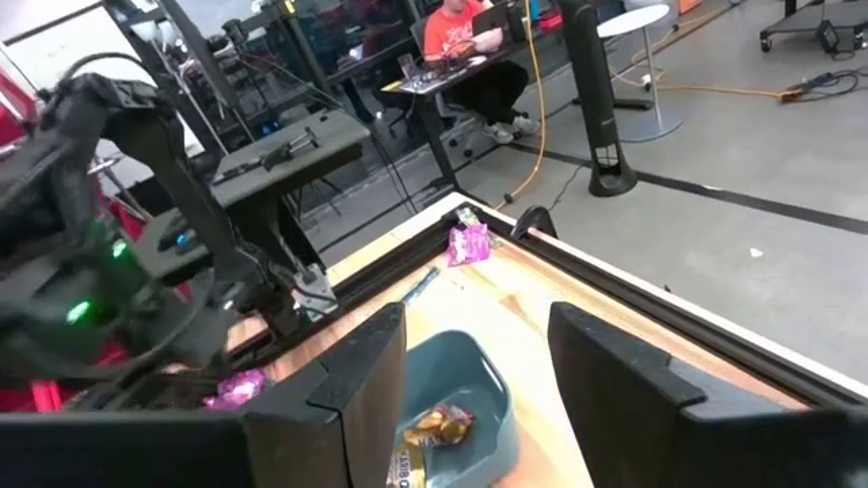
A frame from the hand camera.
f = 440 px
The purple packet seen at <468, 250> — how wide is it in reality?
7 cm.
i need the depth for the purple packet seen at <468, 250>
73 cm.
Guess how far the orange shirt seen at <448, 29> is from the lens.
294 cm.
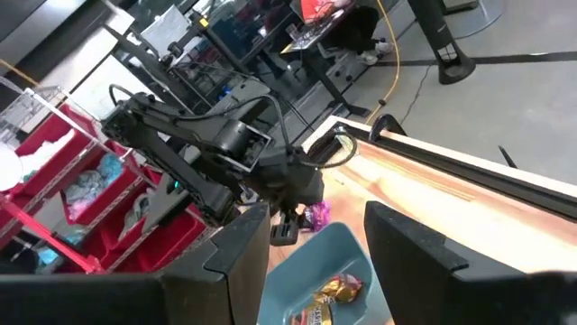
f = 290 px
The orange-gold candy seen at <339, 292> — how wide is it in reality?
4 cm.
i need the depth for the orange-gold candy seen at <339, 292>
42 cm.
